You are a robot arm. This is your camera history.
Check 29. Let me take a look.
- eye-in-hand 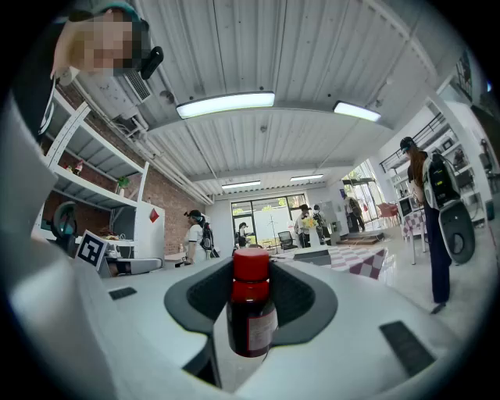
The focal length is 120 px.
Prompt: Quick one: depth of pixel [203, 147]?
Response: around 2.44 m

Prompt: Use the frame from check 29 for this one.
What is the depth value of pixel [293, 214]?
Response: around 4.88 m

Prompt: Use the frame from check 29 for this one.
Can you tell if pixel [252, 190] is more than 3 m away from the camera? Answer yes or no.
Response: yes

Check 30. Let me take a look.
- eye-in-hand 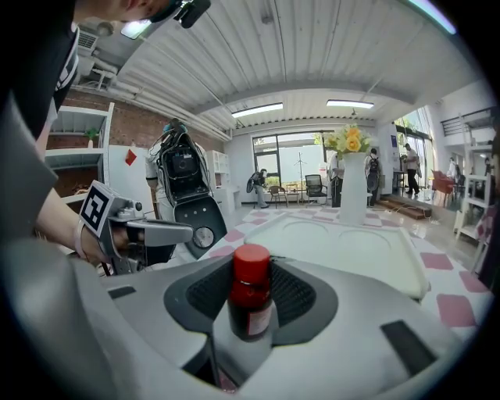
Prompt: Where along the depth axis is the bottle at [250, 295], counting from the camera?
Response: around 0.09 m

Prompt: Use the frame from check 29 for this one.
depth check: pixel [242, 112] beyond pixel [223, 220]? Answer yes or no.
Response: no

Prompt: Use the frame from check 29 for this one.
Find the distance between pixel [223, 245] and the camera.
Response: around 4.53 m

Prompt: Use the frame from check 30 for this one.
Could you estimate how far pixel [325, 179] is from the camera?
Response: around 3.64 m

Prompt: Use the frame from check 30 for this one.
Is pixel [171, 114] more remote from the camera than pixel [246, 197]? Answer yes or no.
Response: no

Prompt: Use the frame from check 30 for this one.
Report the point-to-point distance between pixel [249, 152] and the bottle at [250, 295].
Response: around 4.55 m

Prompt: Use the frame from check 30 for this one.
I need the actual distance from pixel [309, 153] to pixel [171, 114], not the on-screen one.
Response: around 4.36 m

